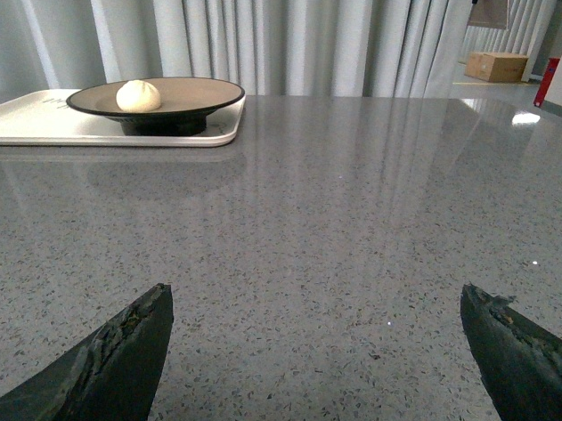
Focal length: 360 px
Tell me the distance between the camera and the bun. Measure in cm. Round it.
47
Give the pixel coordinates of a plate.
<205, 90>
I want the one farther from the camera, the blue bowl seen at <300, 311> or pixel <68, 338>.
Blue bowl not found
